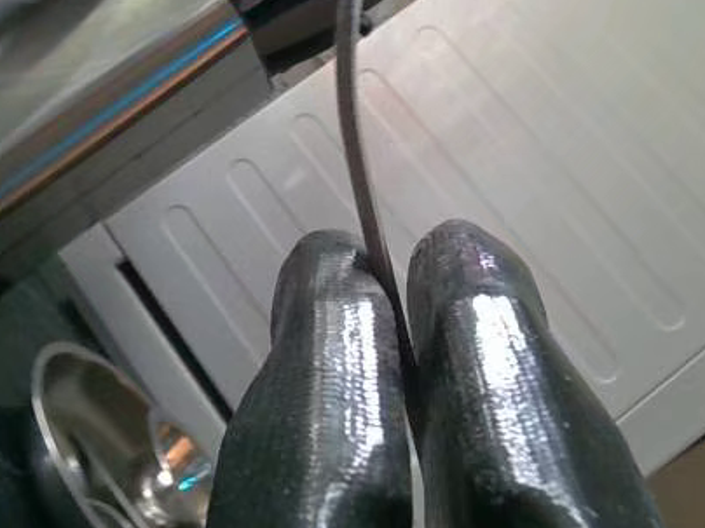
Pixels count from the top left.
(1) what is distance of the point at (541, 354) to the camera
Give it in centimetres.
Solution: The camera sees the point at (541, 354) at a depth of 6.7 centimetres.
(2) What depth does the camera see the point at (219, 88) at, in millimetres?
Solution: The camera sees the point at (219, 88) at a depth of 432 millimetres.
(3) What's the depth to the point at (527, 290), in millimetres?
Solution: Seen from the camera, the point at (527, 290) lies at a depth of 77 millimetres.
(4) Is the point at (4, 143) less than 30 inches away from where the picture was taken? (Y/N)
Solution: Y
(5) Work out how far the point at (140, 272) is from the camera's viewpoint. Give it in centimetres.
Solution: Relative to the camera, the point at (140, 272) sits at a depth of 67.6 centimetres.
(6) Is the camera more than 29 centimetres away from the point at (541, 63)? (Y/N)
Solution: Y
